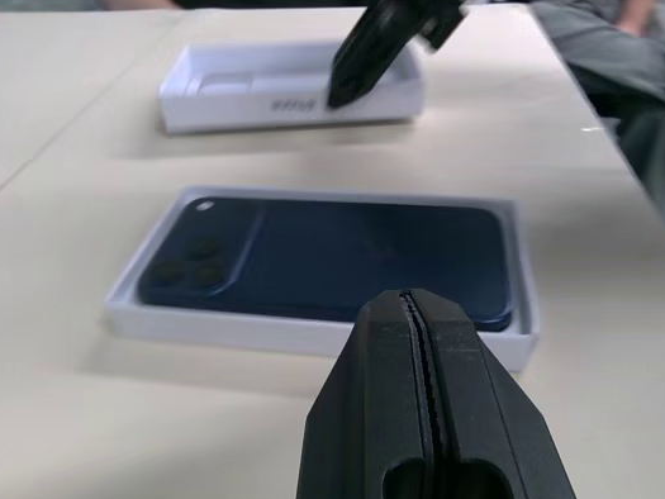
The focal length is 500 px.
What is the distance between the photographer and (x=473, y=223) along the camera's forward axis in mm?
228

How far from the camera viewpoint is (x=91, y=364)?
0.20 metres

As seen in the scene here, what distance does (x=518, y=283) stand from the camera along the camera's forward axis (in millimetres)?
204

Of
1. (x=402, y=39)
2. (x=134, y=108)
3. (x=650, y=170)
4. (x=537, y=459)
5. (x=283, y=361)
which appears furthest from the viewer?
(x=650, y=170)

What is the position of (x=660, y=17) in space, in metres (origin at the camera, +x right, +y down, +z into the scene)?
(0.617, -0.439, 0.912)

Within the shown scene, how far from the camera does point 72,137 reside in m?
0.35

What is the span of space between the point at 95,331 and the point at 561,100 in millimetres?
339

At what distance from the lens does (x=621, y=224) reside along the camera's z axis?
9.84 inches

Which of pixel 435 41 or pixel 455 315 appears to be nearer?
pixel 455 315

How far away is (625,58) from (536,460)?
3.298 feet

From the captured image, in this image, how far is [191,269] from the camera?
0.21m

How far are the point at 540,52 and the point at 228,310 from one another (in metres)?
0.39

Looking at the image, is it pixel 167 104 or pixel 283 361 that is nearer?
pixel 283 361

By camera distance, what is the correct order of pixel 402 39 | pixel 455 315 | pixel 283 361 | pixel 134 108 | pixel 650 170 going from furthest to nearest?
pixel 650 170 → pixel 134 108 → pixel 402 39 → pixel 283 361 → pixel 455 315

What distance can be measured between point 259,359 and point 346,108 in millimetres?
200

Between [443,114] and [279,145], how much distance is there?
0.382ft

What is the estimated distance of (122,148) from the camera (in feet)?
1.09

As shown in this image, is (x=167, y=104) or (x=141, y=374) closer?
(x=141, y=374)

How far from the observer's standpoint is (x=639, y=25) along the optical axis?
3.015ft

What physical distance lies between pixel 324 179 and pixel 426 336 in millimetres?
229

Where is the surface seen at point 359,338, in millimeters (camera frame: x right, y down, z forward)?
(4, 13, 75)

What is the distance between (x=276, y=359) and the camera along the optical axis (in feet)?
0.63

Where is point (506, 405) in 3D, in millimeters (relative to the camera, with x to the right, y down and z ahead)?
(23, 21, 64)
